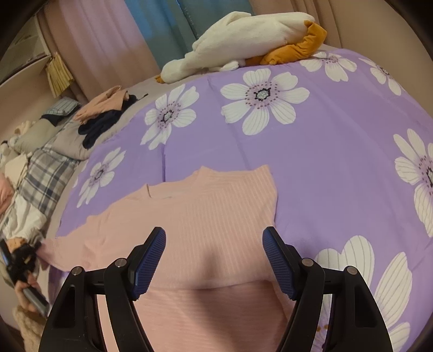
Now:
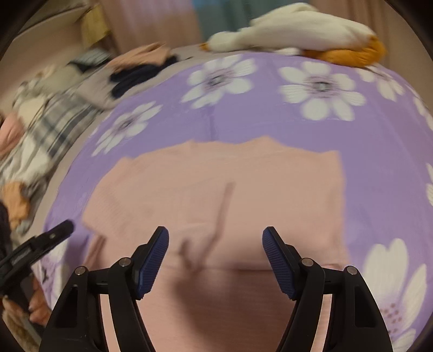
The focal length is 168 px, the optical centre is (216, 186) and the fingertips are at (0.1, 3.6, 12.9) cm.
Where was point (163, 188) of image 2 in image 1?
[131, 230]
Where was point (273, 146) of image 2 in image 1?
[210, 175]
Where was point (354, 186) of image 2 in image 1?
[293, 193]
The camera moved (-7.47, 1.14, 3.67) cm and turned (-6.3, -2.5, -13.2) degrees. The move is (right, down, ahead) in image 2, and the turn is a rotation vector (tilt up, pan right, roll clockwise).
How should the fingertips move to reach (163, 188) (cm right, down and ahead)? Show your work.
Match in image 1: (131, 230)
Lens distortion: too large to triangulate
Depth by eye ≈ 24.1 cm
Right of the camera ≈ -7.8 cm
Down from the camera ≈ 0.4 cm
From the fingertips = (right, down, depth) - fingertips = (-7.8, 0.4, 24.1) - (0.1, 3.6, 12.9) = (-7.9, -3.2, 11.2) cm
Between the fingers? no
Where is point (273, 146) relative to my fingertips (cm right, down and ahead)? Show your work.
Match in image 1: (210, 175)
Lens distortion: small
Without the rotation = (210, 175) rotated by (6.3, 2.5, 13.2) degrees = (222, 156)
Shift in x = 222 - 273 = -51 px
Pixels from centre = 222 - 216 = 6 px
Depth = (focal length · move right - pixels from centre · move ahead) / shift = (168 · (-7.47) - 6 · 3.67) / (-51) = (-1254.96 - 22.02) / (-51) = -1276.98 / (-51) = 25.0 cm
Right of the camera ≈ 9.1 cm
Down from the camera ≈ -6.3 cm
From the fingertips = (right, down, depth) - fingertips = (9.1, -6.3, 25.0) - (0.1, 3.6, 12.9) = (9.0, -9.9, 12.1) cm
Between the fingers? no
